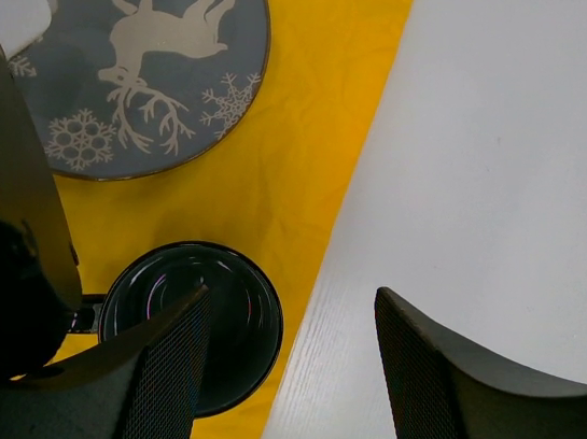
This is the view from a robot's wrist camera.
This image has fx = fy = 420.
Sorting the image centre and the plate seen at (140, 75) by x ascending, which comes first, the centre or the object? the object
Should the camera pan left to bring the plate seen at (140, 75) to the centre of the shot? yes
